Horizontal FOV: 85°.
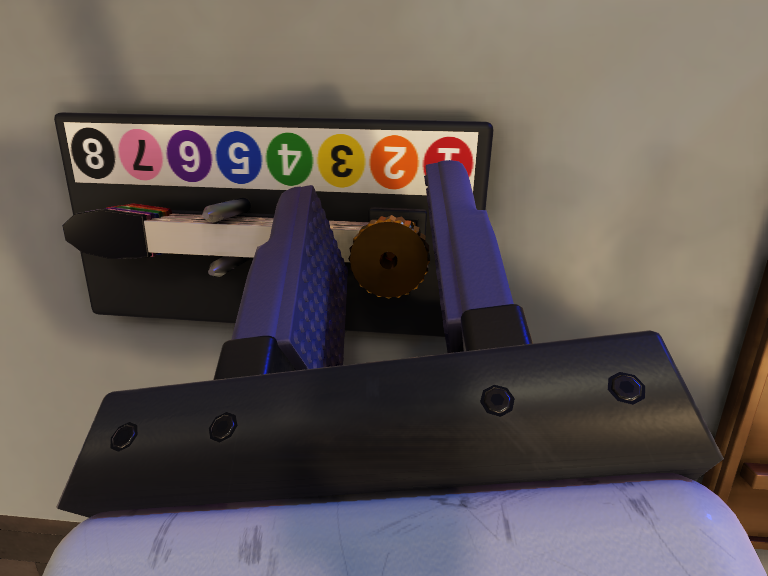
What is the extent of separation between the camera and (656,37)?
158mm

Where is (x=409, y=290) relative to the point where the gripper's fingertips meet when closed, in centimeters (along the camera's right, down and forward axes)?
(0.9, 2.0, 0.5)

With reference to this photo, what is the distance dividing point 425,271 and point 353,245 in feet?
0.08

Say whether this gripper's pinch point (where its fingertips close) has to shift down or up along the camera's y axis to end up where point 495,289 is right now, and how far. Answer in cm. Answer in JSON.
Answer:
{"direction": "down", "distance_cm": 2.0}

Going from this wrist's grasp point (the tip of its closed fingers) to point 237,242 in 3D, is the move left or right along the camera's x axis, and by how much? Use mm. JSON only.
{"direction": "left", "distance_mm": 53}

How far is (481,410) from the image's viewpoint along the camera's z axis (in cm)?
6.1

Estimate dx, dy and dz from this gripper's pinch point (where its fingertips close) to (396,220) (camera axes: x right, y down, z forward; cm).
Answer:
(0.5, -0.1, 0.0)

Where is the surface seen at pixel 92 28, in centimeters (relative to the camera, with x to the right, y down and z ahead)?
(-12.2, -10.9, 17.6)

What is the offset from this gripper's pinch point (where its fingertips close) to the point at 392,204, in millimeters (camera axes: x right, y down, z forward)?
(4, -14, 41)

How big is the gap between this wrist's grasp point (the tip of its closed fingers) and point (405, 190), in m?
0.04

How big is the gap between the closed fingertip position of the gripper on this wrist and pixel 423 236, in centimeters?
1.4

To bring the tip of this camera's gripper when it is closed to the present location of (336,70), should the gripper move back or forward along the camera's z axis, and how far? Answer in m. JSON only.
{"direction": "forward", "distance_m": 0.042}

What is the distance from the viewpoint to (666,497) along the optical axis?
0.165ft

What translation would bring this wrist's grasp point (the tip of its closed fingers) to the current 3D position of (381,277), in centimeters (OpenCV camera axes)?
(0.0, 1.6, 0.4)

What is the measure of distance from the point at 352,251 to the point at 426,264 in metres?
0.02

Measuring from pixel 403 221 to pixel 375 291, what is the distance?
0.079ft

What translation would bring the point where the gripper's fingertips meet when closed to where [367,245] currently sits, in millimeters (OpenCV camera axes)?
(-4, 6, 2)

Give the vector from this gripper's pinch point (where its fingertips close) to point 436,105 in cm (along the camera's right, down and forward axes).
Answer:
(2.2, -5.5, 4.3)

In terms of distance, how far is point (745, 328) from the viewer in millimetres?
188

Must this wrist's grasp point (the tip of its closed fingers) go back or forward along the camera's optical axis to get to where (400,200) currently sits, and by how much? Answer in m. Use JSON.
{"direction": "forward", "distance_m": 0.040}
